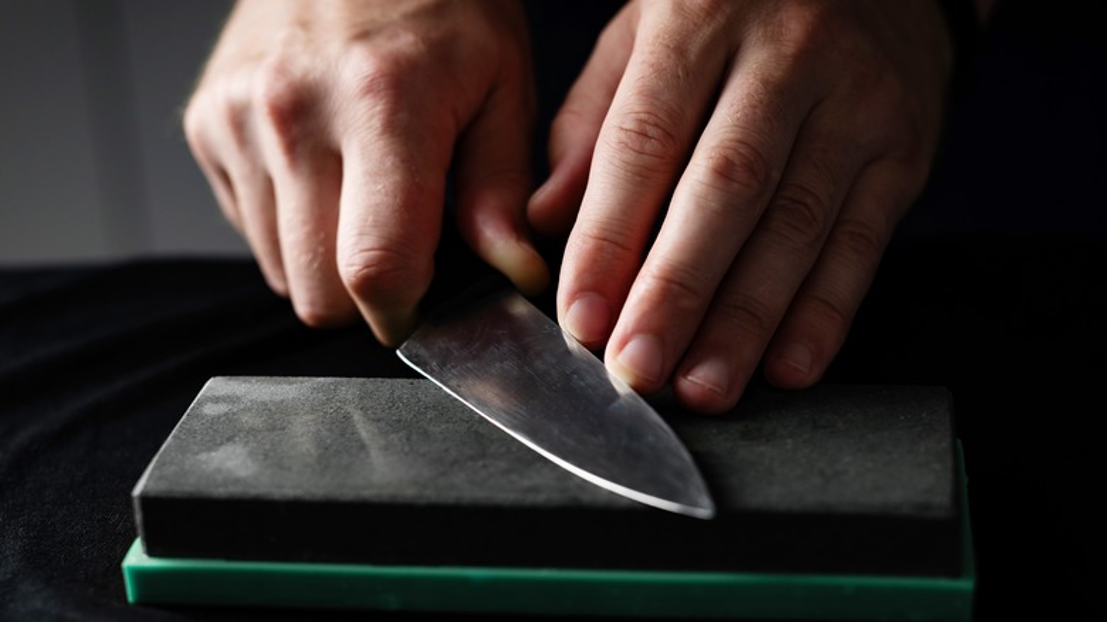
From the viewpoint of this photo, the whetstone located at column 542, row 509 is 36.8 cm away.
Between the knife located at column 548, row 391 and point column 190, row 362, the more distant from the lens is point column 190, row 362.
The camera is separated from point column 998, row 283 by 51.8 cm.
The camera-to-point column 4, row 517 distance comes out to 42.7 cm.
